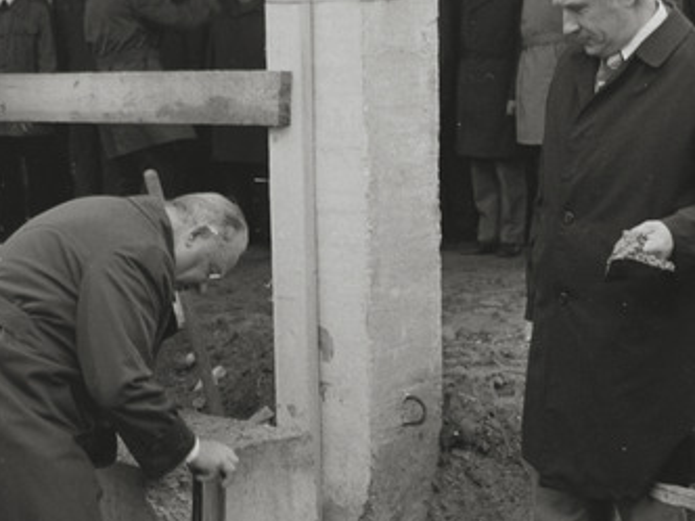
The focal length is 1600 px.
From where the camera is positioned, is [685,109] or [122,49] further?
[122,49]

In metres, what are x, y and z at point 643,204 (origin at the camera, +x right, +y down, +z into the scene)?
(0.86, -0.17, 4.63)

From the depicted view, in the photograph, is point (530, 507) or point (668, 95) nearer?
point (668, 95)

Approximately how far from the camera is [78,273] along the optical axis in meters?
4.84

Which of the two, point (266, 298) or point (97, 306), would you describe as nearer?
point (97, 306)

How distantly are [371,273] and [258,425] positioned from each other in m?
0.72

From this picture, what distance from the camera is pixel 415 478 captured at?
612 centimetres

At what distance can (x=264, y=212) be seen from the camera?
1139cm

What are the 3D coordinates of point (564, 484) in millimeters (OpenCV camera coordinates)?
(659, 682, 4816)

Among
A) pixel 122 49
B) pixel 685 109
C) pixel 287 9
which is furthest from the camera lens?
pixel 122 49

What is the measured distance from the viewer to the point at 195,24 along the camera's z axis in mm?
10909

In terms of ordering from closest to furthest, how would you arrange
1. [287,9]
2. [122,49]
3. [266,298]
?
[287,9], [266,298], [122,49]

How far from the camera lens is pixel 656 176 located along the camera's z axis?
4616 millimetres

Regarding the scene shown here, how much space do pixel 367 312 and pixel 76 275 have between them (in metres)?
1.35

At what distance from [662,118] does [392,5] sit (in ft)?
4.92

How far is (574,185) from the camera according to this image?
475cm

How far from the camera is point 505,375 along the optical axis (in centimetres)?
643

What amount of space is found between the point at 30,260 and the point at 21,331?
0.23 meters

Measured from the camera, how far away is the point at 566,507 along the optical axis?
492 centimetres

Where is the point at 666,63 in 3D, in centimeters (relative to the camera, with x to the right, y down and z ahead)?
(93, -57, 463)

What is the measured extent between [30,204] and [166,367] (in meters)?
4.75

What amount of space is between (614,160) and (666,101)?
23 centimetres

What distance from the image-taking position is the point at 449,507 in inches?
244
